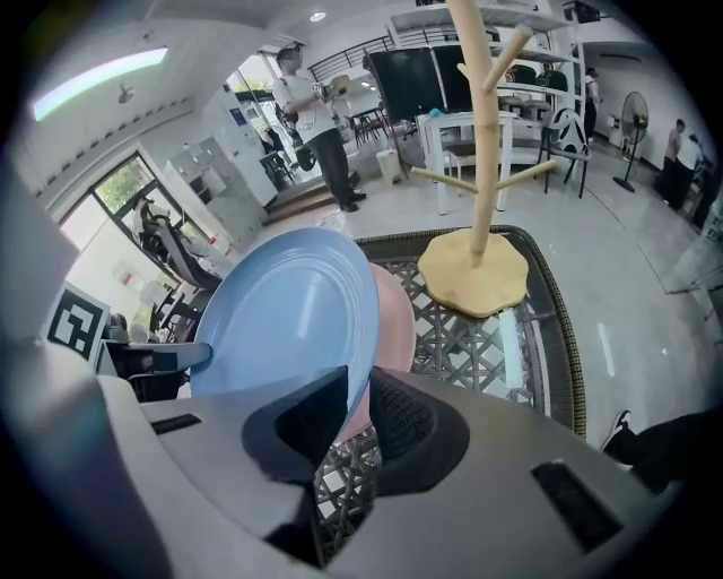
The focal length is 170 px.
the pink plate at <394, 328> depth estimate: 18.7 centimetres
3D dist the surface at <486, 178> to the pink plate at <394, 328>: 17.8 centimetres
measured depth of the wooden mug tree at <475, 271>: 20.5 centimetres
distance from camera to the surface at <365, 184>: 222.9 centimetres
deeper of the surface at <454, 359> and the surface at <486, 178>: the surface at <454, 359>
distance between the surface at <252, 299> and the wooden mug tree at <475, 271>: 27.9 centimetres
